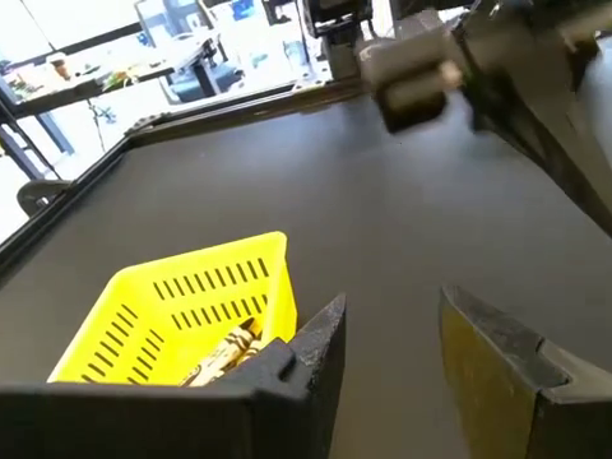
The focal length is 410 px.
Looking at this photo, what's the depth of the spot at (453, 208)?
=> 300mm
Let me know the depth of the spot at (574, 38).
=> 138mm
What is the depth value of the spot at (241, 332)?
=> 250mm
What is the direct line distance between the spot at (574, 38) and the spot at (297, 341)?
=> 146mm
